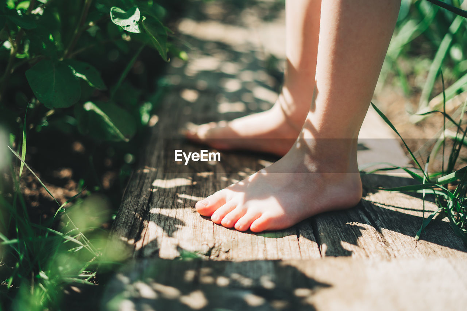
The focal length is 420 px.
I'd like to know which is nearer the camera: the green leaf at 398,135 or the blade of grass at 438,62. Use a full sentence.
When the green leaf at 398,135 and the blade of grass at 438,62 are compared by distance to the camera, the closer is the green leaf.
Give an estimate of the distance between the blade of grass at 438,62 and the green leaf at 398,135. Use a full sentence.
distance from the blade of grass at 438,62 to the green leaf at 398,135 is roughly 0.287 m
